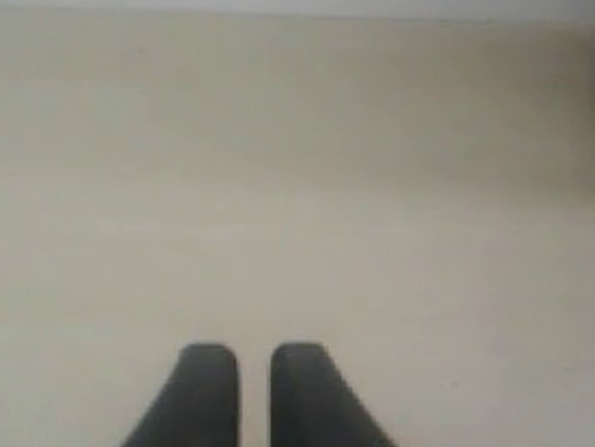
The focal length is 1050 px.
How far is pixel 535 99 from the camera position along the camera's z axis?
586mm

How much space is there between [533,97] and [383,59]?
3.58 inches

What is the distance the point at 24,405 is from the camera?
376mm

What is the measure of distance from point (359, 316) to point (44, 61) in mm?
279

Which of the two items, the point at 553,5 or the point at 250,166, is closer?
the point at 250,166

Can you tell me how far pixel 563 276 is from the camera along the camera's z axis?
453 millimetres

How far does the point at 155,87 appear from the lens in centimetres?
58.0

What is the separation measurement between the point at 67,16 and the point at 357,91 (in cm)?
19.9

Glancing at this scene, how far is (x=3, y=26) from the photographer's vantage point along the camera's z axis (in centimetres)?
63.9

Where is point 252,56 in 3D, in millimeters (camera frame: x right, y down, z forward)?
(-26, -98, 615)

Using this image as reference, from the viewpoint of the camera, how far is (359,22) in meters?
0.665

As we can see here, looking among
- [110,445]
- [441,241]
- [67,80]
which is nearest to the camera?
[110,445]

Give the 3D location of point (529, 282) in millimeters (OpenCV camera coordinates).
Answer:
(97, 24, 448)

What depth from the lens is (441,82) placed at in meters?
0.599

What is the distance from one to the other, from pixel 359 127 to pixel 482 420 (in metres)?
0.210

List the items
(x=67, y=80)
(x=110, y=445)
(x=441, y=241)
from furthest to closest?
(x=67, y=80), (x=441, y=241), (x=110, y=445)

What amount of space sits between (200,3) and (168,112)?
0.450ft

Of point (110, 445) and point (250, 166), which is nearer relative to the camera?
point (110, 445)

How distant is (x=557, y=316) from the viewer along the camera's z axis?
43.0 cm

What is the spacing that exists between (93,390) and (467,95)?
0.293 meters

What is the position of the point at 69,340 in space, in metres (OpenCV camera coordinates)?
(-0.087, 0.045, 0.405)

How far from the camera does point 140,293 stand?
0.430 meters

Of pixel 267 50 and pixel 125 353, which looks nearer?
pixel 125 353
